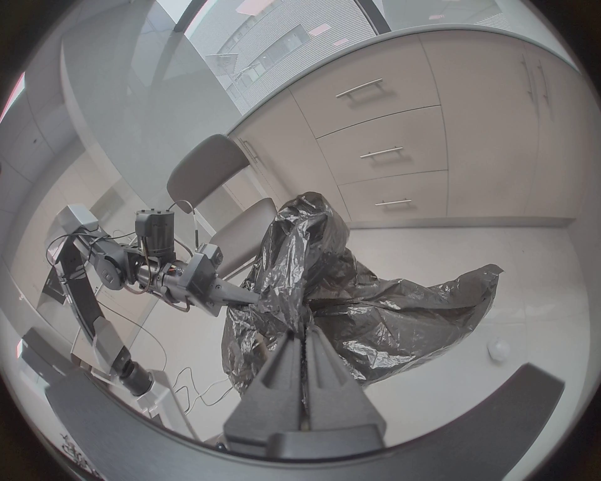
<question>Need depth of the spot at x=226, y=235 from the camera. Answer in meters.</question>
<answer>Approximately 0.63 meters.</answer>
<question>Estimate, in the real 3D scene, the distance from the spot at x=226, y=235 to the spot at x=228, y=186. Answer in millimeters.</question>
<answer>Straight line: 593 millimeters.</answer>
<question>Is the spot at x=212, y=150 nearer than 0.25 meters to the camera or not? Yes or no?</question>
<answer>No</answer>
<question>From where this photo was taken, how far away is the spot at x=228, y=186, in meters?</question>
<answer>1.05 meters from the camera.</answer>
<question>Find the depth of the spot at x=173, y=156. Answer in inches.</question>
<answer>Somewhere near 31 inches.</answer>
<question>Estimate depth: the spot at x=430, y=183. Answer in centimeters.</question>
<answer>The camera is 49 centimeters from the spot at x=430, y=183.</answer>
